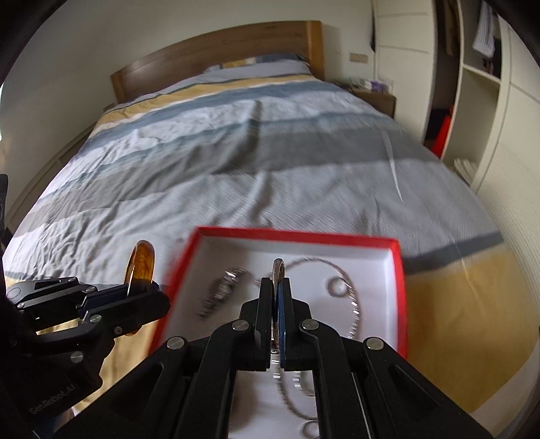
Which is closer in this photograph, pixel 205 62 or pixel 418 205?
pixel 418 205

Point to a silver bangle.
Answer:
(278, 270)

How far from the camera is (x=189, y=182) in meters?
0.32

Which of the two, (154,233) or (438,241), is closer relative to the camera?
(438,241)

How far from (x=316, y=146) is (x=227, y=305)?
0.31 metres

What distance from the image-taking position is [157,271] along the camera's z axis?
0.22m

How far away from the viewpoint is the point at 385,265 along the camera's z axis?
18.6 centimetres

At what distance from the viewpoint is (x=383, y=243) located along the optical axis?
0.17 meters

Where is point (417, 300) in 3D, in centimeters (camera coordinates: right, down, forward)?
(13.8, 6.7, 15.8)

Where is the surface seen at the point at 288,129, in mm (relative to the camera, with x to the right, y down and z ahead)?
(30, -225, 428)

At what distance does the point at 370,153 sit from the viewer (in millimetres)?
324

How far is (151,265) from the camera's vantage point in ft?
0.38

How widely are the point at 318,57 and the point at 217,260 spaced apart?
1.71m

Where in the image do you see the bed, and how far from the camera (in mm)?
(236, 151), 359 mm

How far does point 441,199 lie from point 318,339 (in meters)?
0.30

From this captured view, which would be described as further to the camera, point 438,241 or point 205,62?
point 205,62

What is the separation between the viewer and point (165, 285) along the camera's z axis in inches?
7.99

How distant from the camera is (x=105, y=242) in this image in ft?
0.87

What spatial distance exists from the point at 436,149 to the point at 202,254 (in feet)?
4.80
